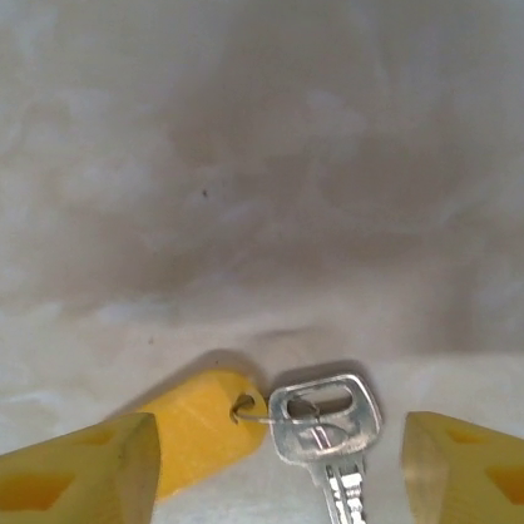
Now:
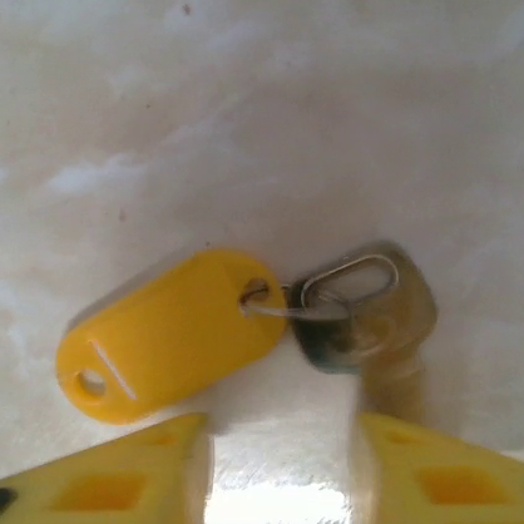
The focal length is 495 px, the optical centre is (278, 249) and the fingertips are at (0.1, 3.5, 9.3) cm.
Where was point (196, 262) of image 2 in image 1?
[201, 378]
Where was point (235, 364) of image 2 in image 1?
[227, 460]
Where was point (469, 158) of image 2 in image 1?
[413, 302]
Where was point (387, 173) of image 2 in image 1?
[350, 314]
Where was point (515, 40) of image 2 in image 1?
[443, 221]
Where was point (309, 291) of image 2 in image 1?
[285, 402]
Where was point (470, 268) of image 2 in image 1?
[417, 384]
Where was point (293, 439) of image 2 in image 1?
[282, 521]
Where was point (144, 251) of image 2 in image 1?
[166, 367]
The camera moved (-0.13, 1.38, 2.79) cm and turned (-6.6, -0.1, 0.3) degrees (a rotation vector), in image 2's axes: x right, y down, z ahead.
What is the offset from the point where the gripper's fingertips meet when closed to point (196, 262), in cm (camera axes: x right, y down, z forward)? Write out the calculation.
In image 1: (201, 378)
Lens distortion: small
Corrected for the turn = (201, 378) rotated by (6.6, 0.1, -0.3) degrees = (204, 319)
Disparity in y = 319 - 262 = 57 px
Pixels from centre = 319 - 249 = 70 px
Depth = (focal length * move down - pixels from centre * move ahead) / disparity = (495 * 1.38 - 70 * 2.79) / 57 = (683.1 - 195.3) / 57 = 487.8 / 57 = 8.6 cm
Right of the camera = (x - centre x) * depth / focal length = (196 - 278) * 8.6 / 495 = -1.4 cm
Down from the camera = (y - centre y) * depth / focal length = (262 - 249) * 8.6 / 495 = 0.2 cm
Offset = (right, down, depth) - fingertips = (-1.4, 0.2, 8.6) - (0.1, 3.5, 9.3) = (-1.5, -3.3, -0.7) cm
Between the fingers? no
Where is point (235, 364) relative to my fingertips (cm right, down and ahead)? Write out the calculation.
In image 1: (227, 460)
Lens distortion: small
Corrected for the turn = (227, 460) rotated by (6.6, 0.1, -0.3) degrees = (231, 396)
Disparity in y = 396 - 364 = 32 px
Pixels from centre = 396 - 249 = 147 px
Depth = (focal length * move down - pixels from centre * move ahead) / disparity = (495 * 1.38 - 147 * 2.79) / 32 = (683.1 - 410.13) / 32 = 272.97 / 32 = 8.5 cm
Right of the camera = (x - centre x) * depth / focal length = (235 - 278) * 8.5 / 495 = -0.7 cm
Down from the camera = (y - centre y) * depth / focal length = (364 - 249) * 8.5 / 495 = 2.0 cm
Offset = (right, down, depth) - fingertips = (-0.7, 2.0, 8.5) - (0.1, 3.5, 9.3) = (-0.8, -1.5, -0.8) cm
Between the fingers? maybe
